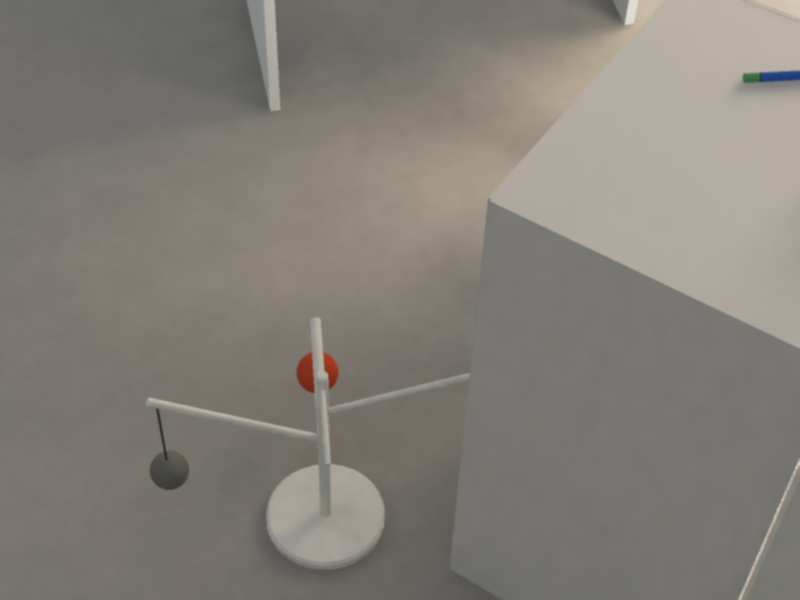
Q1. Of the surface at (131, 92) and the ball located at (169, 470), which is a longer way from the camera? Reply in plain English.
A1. The surface at (131, 92), by depth.

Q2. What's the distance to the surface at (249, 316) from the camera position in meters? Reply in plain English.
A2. About 1.68 m.

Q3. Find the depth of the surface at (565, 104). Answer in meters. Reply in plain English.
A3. 1.95 m from the camera.

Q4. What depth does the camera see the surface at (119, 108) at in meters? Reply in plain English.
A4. The camera is 1.92 m from the surface at (119, 108).

